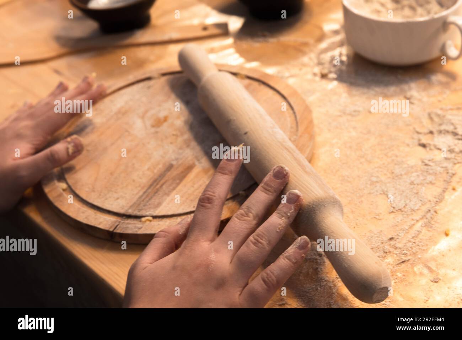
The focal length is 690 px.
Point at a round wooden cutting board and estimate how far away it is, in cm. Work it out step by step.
Pixel: (160, 154)
Endpoints: (50, 202), (295, 91)
Apparent size = sqrt((295 - 50)^2 + (202 - 91)^2) = 269 px
Physical size ≈ 27.7 cm
Depth = focal length * physical size / apparent size = 690 * 27.7 / 269 = 71.1 cm
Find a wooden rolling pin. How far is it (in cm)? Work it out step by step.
Pixel: (302, 175)
Endpoints: (184, 47), (385, 297)
Apparent size = sqrt((385 - 184)^2 + (297 - 47)^2) = 321 px
Physical size ≈ 29.4 cm
Depth = focal length * physical size / apparent size = 690 * 29.4 / 321 = 63.2 cm
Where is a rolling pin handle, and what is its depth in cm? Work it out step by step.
Pixel: (195, 63)
Endpoints: (183, 46), (205, 76)
Apparent size = sqrt((205 - 183)^2 + (76 - 46)^2) = 37 px
Physical size ≈ 4.1 cm
Depth = focal length * physical size / apparent size = 690 * 4.1 / 37 = 76.5 cm
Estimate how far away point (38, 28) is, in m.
1.010
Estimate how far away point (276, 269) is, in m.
0.564
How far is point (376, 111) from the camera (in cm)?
74.2
